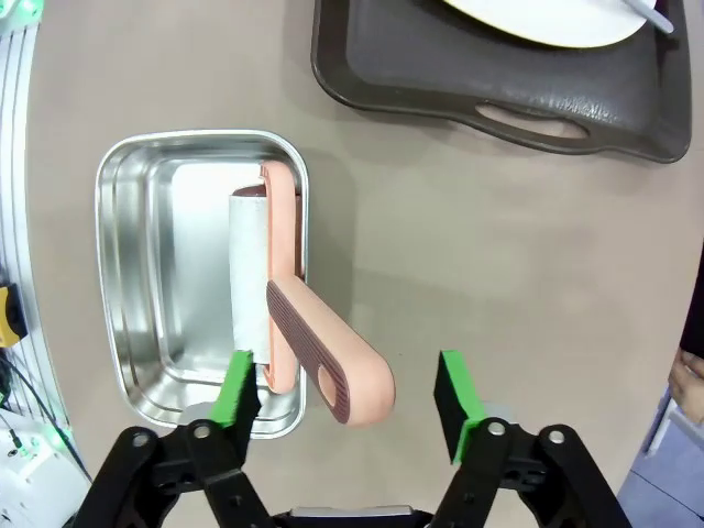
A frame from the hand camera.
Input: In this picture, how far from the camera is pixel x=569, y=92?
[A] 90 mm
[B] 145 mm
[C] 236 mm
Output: C
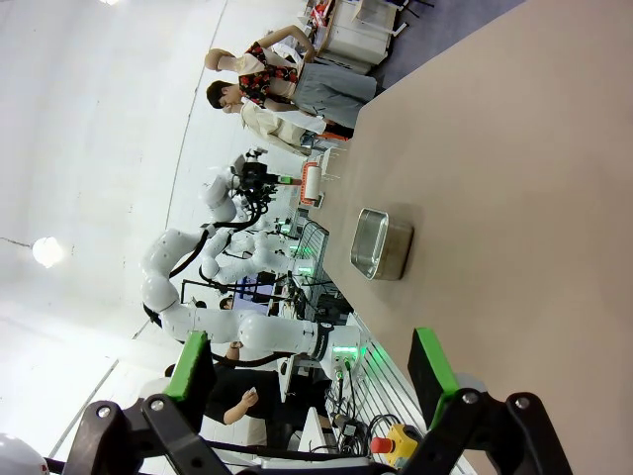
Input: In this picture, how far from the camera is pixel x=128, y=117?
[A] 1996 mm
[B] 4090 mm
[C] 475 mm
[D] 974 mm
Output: B
